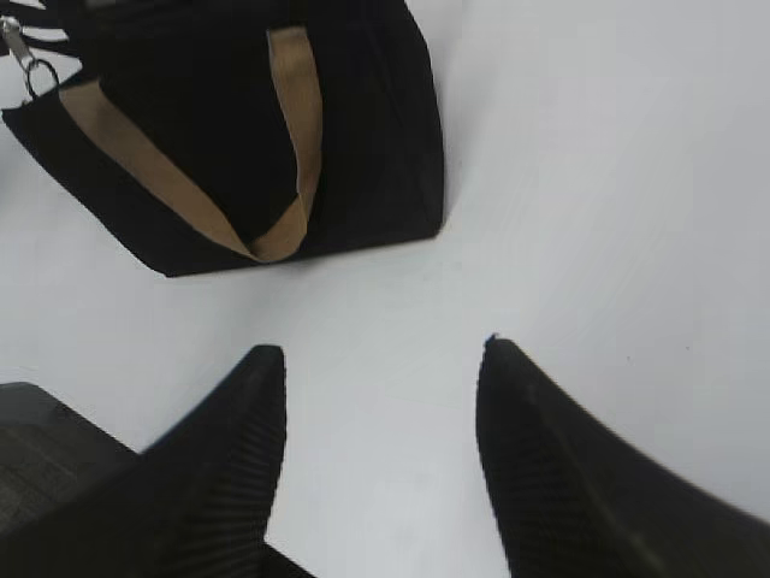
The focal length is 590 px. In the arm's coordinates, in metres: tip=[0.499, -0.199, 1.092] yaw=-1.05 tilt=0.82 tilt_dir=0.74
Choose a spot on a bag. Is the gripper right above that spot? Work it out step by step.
Bag: at (242, 108)
Where the gripper would land: (481, 464)
Gap right in the picture ≈ -0.119 m
Gap up in the picture ≈ 0.202 m
Picture right, in the arm's axes = (cos(yaw), sin(yaw)) = (cos(-1.05), sin(-1.05)) = (0.498, -0.867)
Picture up, in the arm's axes = (-sin(yaw), cos(yaw)) = (0.867, 0.498)
Move = gap right × picture right + gap up × picture up = -0.119 × (0.498, -0.867) + 0.202 × (0.867, 0.498) = (0.116, 0.204) m
New position = tip + move = (0.499, -0.199) + (0.116, 0.204) = (0.615, 0.005) m
Distance to move = √(0.116² + 0.204²) = 0.235 m
Lined up (within 0.02 m)? 0.235 ≥ 0.02, so no
